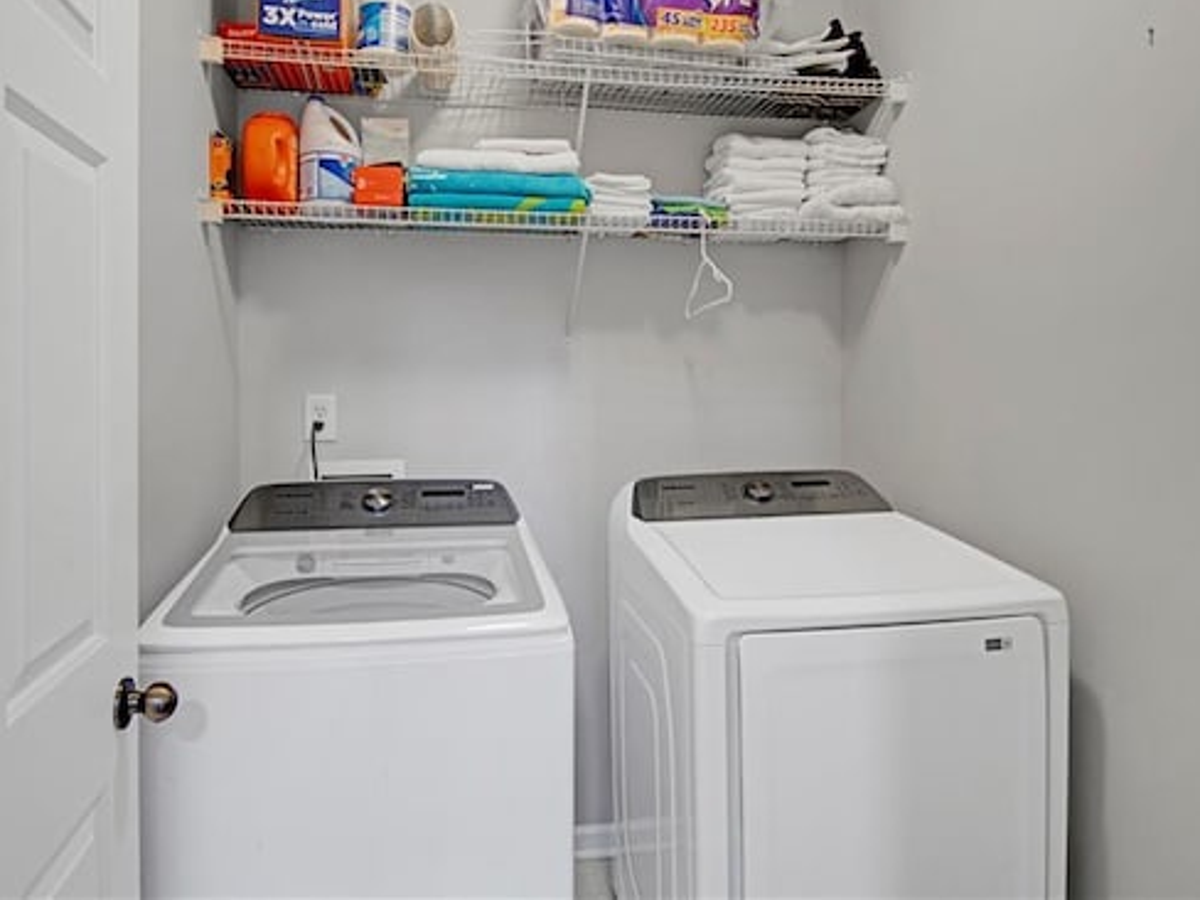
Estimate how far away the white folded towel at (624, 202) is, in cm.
188.7
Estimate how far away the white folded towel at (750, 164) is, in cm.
199.9
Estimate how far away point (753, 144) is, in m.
2.01
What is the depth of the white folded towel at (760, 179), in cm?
198.6
